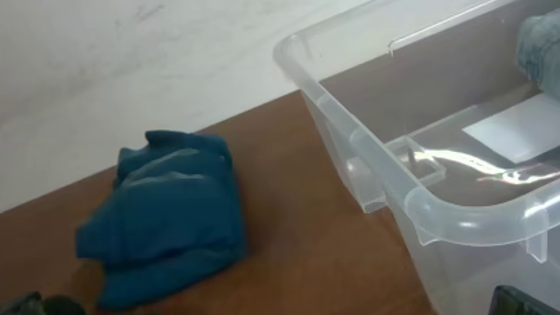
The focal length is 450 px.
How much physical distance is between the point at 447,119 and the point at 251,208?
0.207m

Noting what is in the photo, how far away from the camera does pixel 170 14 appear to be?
569 millimetres

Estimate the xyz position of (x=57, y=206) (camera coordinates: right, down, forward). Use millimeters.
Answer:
(-298, 66, 599)

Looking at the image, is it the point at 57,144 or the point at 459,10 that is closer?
the point at 459,10

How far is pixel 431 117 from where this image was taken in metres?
0.433

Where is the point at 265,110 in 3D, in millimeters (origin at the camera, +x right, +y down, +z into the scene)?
(-21, -64, 622)

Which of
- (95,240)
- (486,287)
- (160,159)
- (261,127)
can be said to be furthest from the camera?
(261,127)

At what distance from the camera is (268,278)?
0.353m

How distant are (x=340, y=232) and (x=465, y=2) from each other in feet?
0.728

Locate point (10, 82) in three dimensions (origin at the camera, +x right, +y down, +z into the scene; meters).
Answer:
(-0.350, -0.097, 0.576)

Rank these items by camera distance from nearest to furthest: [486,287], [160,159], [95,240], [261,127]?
[486,287] < [95,240] < [160,159] < [261,127]

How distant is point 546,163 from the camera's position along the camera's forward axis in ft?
1.133

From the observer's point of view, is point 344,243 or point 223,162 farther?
point 223,162

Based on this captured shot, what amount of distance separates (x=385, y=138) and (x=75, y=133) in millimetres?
425

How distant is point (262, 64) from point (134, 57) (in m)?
0.169

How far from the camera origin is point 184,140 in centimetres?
48.0

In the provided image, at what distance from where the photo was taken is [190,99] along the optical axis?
62.2 centimetres

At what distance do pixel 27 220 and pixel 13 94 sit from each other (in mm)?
169

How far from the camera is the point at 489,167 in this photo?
363 mm

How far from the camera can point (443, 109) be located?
43.0 centimetres

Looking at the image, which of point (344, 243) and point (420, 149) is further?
point (420, 149)

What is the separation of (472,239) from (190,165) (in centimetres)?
31.2

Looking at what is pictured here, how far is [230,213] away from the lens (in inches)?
15.00
